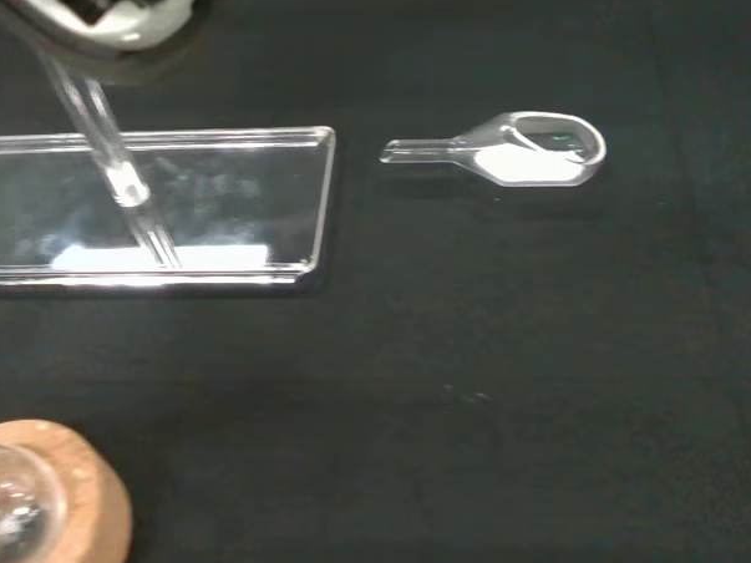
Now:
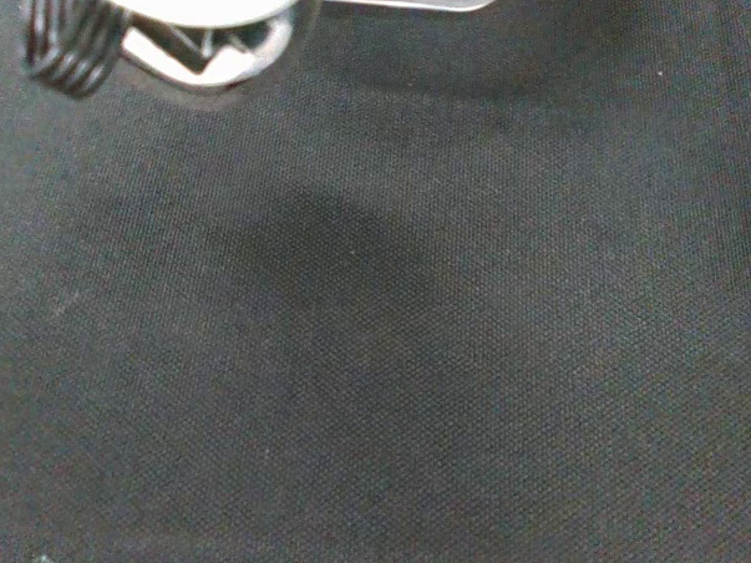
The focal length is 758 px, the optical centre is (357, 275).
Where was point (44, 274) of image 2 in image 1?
[422, 296]
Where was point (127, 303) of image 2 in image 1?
[457, 303]
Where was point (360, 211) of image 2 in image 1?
[544, 263]
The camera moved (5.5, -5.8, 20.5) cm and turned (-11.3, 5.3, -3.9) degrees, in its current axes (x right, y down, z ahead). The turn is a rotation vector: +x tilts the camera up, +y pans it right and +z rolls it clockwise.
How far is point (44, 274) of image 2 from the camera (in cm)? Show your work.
Same point in image 1: (422, 296)
Lens distortion: small
With the camera's turn undone = (422, 296) rotated by (11.3, -5.3, 3.9) degrees = (356, 148)
Disparity in x = 356 - 44 = 312 px
Pixels from centre = 356 - 357 = -1 px
Depth = (focal length · move right - pixels from centre · move ahead) / disparity = (758 · 5.5 - (-1) · 20.5) / 312 = (4169 - (-20.5)) / 312 = 4189.5 / 312 = 13.4 cm
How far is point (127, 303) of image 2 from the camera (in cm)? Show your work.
Same point in image 1: (457, 303)
Lens distortion: small
With the camera's turn undone = (457, 303) rotated by (11.3, -5.3, 3.9) degrees = (390, 157)
Disparity in x = 390 - 127 = 263 px
Pixels from centre = 390 - 357 = 33 px
Depth = (focal length · move right - pixels from centre · move ahead) / disparity = (758 · 5.5 - 33 · 20.5) / 263 = (4169 - 676.5) / 263 = 3492.5 / 263 = 13.3 cm
